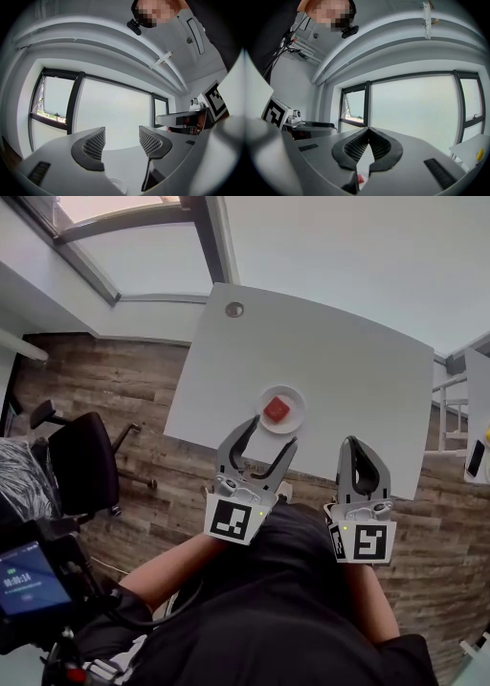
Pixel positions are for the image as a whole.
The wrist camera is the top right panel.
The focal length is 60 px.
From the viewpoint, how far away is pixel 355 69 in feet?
3.37

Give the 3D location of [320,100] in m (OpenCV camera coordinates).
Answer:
(-1.535, 0.058, 1.552)

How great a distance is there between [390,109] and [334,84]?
147.0 cm

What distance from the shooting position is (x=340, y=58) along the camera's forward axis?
79.4 centimetres

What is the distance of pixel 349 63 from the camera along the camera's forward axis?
3.255 ft

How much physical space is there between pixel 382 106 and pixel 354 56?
92.9 cm

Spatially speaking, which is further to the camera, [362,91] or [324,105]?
[324,105]

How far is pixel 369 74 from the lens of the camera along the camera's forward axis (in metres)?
0.90

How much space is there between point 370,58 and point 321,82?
5.451 ft

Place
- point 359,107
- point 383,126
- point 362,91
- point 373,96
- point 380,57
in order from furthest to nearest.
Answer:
point 359,107
point 362,91
point 373,96
point 383,126
point 380,57

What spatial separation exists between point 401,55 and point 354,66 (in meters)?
0.84

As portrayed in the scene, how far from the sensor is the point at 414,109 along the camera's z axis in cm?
71.7

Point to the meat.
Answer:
[360, 179]

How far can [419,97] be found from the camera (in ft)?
2.31

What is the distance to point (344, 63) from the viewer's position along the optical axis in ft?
2.84

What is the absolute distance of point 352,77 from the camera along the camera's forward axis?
1.04 metres

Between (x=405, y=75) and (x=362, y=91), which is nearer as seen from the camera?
(x=405, y=75)

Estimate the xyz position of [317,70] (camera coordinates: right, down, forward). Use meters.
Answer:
(-1.217, -0.654, 1.045)
